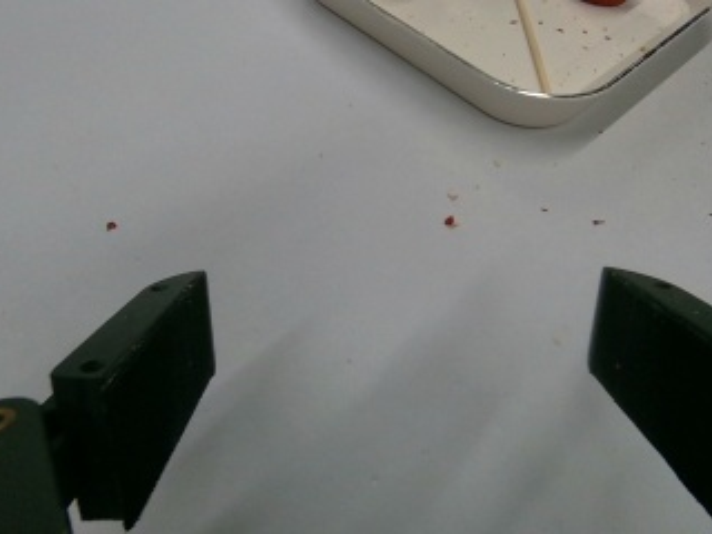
1. Tell me if point 54,337 is nearer to the camera than 0.2 meters. True or false?
True.
2. Check if point 481,134 is closer to camera than point 167,490. True or false?
False.
3. Tell me the distance from the viewpoint to point 183,310. Give it in metres. A rough figure will do.
0.08 meters.
4. How far are point 167,490 and point 183,310 from each other, in metres? A rough figure will do.
0.05 meters.
5. How far does the camera sit from point 601,308, in metres? A rough figure will do.
0.09 meters.
